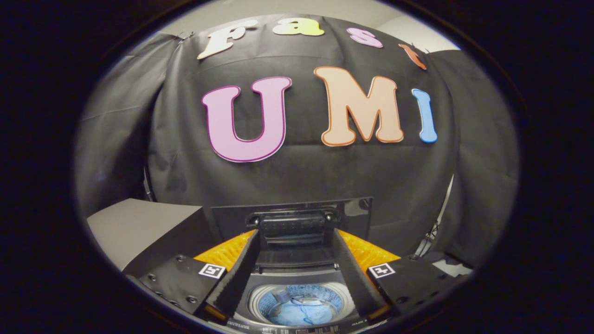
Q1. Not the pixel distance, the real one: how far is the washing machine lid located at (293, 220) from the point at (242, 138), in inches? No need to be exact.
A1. 12 in

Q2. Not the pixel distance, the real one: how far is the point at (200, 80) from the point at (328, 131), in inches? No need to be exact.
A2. 20 in

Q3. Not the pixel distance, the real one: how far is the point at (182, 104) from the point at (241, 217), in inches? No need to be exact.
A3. 20 in

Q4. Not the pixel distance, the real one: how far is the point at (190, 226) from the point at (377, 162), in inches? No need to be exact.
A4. 22 in

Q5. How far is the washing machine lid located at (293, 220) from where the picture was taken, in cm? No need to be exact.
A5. 27 cm

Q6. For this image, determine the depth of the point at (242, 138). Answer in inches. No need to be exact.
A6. 17 in

